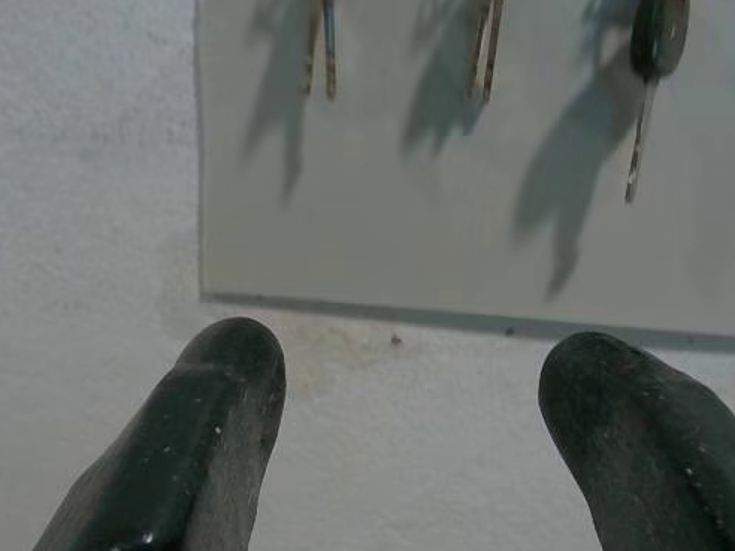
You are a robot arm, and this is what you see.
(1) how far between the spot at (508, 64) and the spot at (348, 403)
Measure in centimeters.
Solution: 18.5 centimeters
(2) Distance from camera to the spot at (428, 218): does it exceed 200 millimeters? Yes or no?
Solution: Yes
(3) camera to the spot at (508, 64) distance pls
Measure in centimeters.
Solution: 25.0 centimeters
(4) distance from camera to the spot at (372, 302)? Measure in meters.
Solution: 0.300 meters
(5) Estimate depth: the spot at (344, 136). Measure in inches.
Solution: 10.5 inches
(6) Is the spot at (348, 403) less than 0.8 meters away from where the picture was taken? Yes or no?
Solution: Yes
